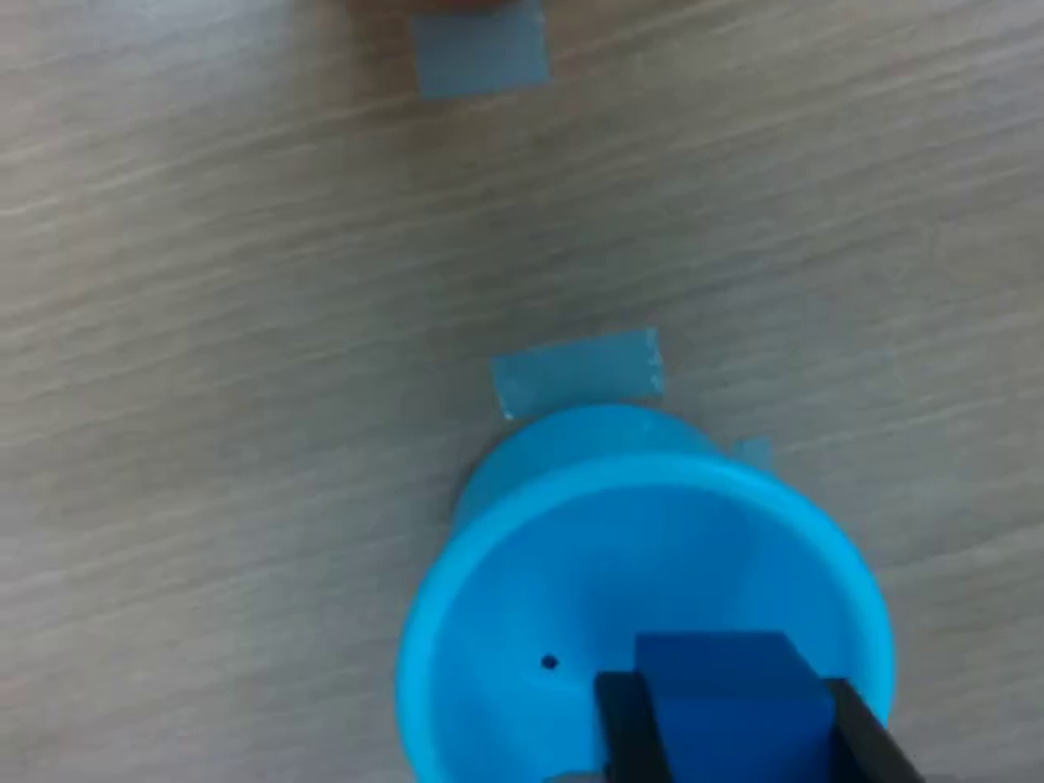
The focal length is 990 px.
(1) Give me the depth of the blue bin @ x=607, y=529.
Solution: 0.27 m.
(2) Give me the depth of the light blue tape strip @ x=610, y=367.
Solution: 0.26 m.
